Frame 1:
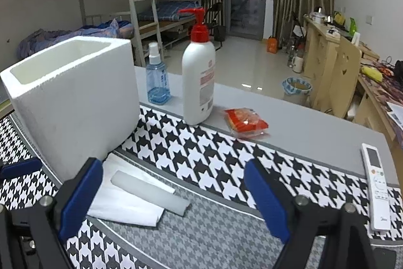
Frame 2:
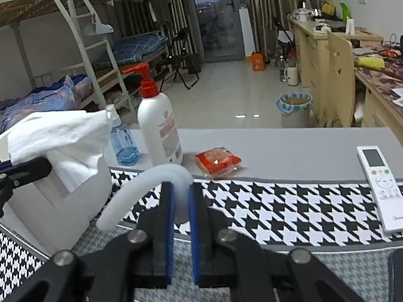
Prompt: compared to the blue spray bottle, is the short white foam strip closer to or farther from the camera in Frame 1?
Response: Closer

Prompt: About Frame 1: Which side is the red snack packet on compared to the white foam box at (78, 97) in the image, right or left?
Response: Right

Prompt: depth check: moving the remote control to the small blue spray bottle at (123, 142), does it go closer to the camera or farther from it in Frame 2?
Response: Farther

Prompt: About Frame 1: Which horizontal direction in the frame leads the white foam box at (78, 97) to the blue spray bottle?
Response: Right

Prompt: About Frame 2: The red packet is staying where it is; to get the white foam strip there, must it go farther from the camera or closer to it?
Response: Farther

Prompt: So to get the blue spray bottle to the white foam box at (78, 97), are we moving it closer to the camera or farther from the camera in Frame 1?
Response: Closer

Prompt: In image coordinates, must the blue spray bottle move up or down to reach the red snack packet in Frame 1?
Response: Down

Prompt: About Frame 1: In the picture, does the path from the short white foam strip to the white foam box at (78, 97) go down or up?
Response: Up

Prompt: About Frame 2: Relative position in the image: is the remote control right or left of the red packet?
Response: Right

